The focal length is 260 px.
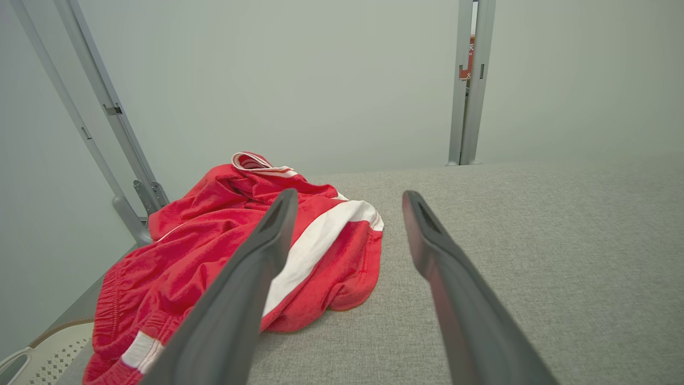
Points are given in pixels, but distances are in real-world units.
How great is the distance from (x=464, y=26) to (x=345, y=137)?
397mm

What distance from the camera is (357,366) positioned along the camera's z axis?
194 millimetres

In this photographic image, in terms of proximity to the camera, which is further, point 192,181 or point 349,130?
point 192,181

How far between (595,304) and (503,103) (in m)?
0.61

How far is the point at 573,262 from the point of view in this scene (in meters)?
0.24

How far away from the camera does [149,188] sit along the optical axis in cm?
90.1

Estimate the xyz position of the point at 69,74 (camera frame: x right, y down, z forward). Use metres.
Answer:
(-0.744, -0.299, 0.675)

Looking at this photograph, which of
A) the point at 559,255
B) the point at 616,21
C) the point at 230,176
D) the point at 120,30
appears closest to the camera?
the point at 559,255

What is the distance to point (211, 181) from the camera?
320 mm

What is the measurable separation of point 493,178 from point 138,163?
1.02 metres

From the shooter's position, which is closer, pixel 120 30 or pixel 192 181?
pixel 120 30

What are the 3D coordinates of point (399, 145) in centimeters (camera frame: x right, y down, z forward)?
(16.9, -11.1, 75.8)

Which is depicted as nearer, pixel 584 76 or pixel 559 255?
pixel 559 255

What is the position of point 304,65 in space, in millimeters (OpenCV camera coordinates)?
(-95, -308, 678)

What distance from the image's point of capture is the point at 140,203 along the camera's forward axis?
90.5 cm

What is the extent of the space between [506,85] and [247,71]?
0.68m

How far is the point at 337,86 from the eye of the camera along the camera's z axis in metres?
0.70

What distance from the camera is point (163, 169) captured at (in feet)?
2.87

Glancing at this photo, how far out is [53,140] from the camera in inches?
24.70

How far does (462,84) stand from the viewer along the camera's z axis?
0.67 m

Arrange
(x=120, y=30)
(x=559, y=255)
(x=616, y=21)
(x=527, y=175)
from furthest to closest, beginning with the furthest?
(x=120, y=30), (x=616, y=21), (x=527, y=175), (x=559, y=255)

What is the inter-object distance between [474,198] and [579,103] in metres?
0.58

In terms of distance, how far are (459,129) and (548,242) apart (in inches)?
20.41
